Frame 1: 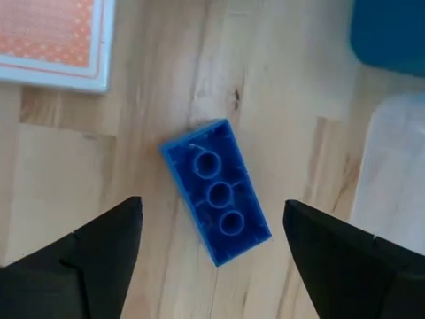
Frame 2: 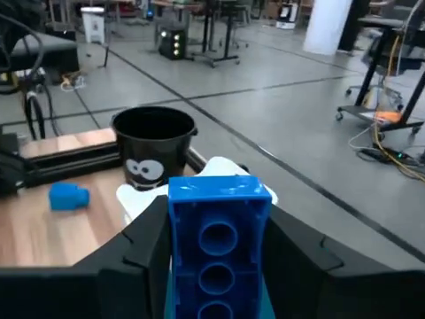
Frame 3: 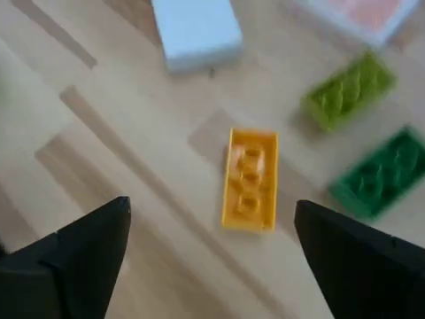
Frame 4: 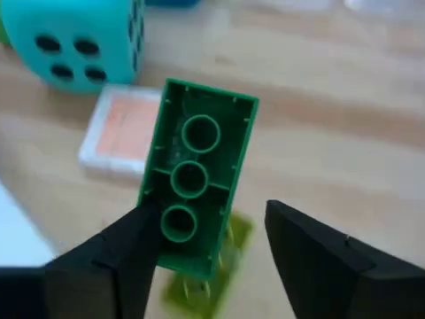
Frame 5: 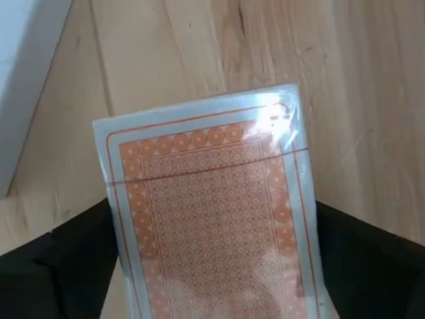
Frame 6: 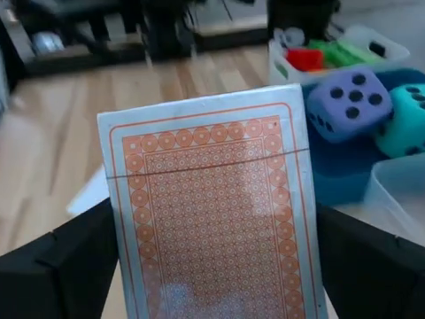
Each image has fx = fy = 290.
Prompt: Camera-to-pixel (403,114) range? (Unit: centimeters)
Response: 39.2

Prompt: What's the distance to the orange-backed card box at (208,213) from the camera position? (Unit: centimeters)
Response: 9.4

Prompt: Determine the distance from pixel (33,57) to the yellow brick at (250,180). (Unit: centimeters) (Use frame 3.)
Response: 20.3

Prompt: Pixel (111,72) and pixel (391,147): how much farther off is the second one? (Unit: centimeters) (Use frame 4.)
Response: 3.5

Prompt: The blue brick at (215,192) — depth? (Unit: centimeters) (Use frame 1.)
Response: 13.8

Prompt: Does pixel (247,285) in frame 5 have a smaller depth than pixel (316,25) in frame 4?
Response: Yes.

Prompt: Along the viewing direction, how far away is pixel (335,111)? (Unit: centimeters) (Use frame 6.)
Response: 39.6

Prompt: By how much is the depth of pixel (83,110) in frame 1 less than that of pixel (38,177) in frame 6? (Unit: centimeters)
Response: 28.3

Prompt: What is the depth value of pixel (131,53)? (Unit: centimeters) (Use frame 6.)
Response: 66.1

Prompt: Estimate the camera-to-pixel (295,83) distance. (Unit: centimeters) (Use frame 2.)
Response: 432.9

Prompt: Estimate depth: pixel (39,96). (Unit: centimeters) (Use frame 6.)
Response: 58.0

